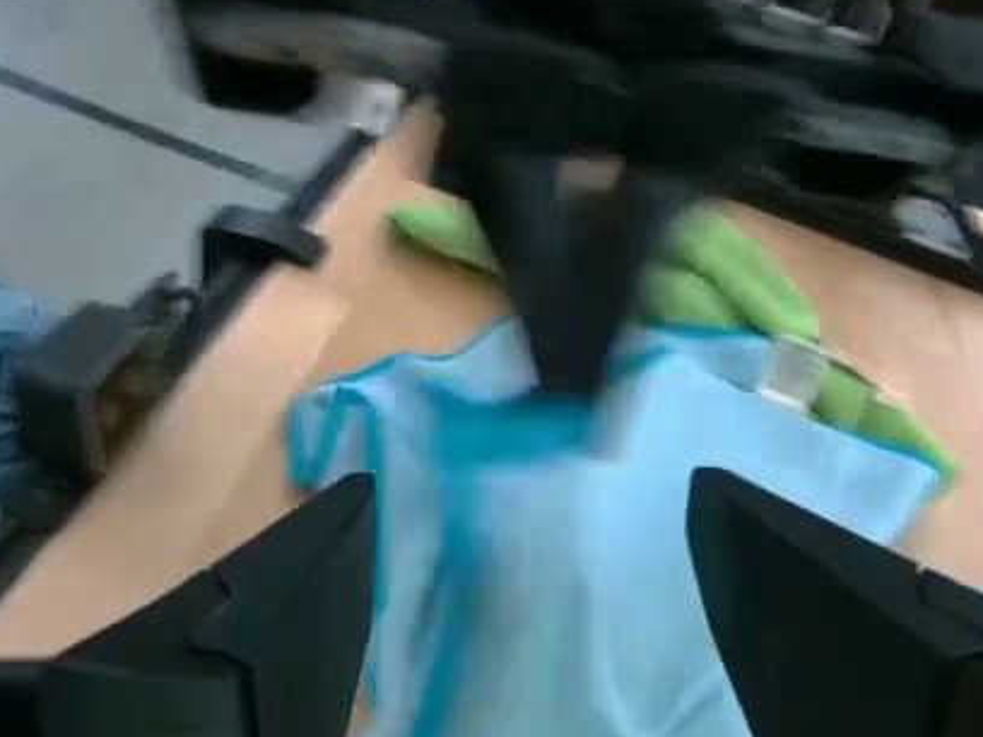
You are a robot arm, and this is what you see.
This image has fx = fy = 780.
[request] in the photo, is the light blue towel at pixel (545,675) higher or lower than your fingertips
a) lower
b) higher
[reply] a) lower
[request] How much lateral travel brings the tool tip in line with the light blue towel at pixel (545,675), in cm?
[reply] Right by 1.7 cm.
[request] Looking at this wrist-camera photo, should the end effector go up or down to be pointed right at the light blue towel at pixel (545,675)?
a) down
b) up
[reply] a) down
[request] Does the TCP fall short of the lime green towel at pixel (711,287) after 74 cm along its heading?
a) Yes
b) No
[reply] b) No
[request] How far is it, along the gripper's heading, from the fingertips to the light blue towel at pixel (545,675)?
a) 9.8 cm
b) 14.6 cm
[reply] a) 9.8 cm
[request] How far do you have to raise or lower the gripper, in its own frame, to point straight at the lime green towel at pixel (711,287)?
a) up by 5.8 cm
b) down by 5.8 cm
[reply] b) down by 5.8 cm
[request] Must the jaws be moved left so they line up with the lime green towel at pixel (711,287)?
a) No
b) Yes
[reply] a) No
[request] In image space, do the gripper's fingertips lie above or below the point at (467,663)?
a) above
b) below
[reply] a) above
